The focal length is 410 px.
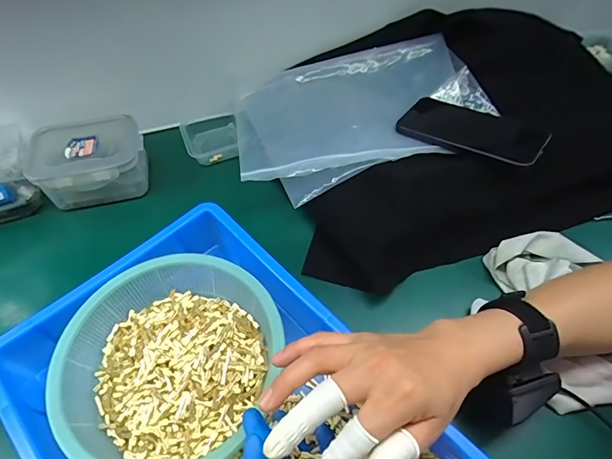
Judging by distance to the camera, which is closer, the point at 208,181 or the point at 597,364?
the point at 597,364

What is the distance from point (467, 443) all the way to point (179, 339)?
0.246m

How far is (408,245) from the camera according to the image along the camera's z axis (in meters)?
0.453

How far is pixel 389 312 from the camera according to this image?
44.4cm

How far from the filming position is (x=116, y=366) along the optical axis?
0.362 meters

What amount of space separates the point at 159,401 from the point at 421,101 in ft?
1.536

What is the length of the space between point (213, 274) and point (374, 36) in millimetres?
530

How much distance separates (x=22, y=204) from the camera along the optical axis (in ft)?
1.598

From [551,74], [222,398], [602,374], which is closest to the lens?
[222,398]

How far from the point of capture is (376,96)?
0.525 m

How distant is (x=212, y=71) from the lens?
1064mm

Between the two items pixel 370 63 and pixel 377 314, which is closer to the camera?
pixel 377 314

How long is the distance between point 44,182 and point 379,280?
389 mm

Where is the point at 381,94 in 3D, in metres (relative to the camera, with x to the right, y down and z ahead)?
(0.099, -0.177, 0.531)

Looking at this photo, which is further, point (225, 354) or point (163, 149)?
point (163, 149)

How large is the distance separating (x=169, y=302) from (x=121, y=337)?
0.172 ft

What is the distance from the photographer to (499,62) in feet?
2.240

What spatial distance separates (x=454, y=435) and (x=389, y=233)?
21.3 cm

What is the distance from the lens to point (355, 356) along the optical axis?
0.270 metres

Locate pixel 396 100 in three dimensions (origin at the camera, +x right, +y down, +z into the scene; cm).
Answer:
(11.9, -16.9, 53.1)

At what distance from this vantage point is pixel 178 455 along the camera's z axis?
312 millimetres

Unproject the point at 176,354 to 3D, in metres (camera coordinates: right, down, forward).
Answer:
(-0.112, 0.108, 0.351)

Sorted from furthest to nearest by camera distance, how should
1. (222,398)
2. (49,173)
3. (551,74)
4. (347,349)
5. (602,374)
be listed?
(551,74), (49,173), (602,374), (222,398), (347,349)
